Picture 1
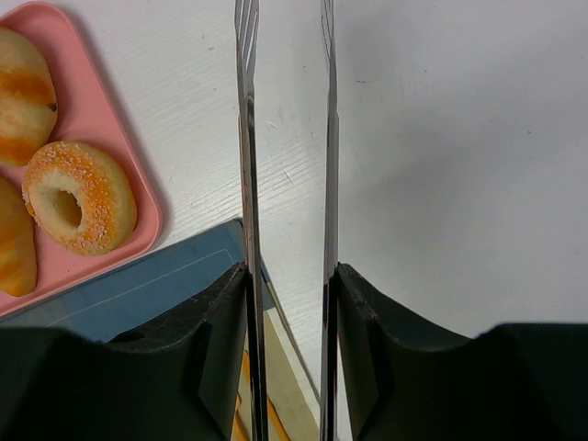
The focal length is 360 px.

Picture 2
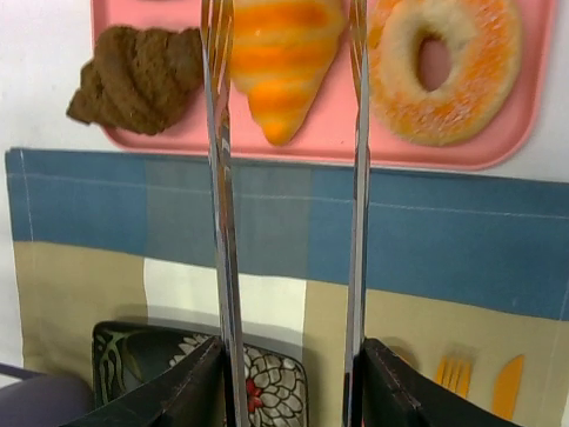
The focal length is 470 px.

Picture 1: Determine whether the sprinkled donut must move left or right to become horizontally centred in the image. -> right
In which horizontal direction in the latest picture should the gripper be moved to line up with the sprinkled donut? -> right
